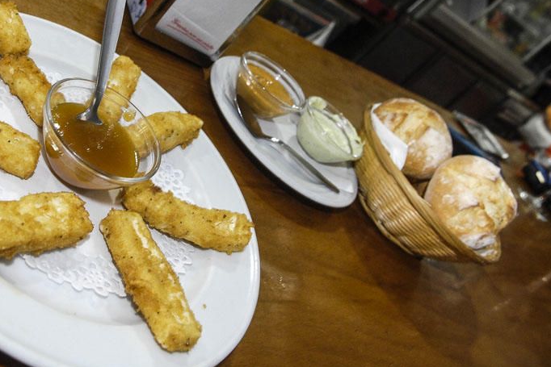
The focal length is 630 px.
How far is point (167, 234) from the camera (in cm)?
43.1
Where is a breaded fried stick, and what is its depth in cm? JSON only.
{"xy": [10, 226], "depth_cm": 34.2}
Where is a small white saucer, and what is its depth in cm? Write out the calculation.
Location: (275, 152)
Opposite edges: (211, 78), (347, 206)
Apparent size = √((347 - 211)² + (206 - 78)²) = 187 px
Real size ≈ 16.3 cm
Depth = focal length · real size / apparent size = 630 · 16.3 / 187 = 54.9 cm
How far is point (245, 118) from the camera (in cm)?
55.5
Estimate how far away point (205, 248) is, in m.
0.433
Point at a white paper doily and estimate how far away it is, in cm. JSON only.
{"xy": [91, 248], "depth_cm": 39.1}
